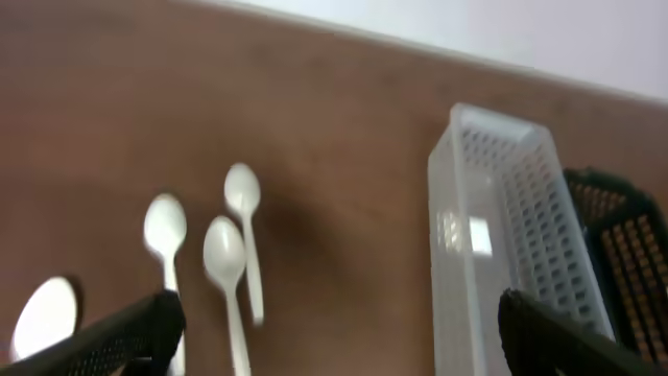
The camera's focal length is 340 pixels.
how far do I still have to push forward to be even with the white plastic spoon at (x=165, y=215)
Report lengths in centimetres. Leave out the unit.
21.1
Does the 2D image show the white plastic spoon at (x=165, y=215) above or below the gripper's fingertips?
above
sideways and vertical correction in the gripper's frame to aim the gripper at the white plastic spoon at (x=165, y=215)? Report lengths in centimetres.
left: 16.6, down: 9.5
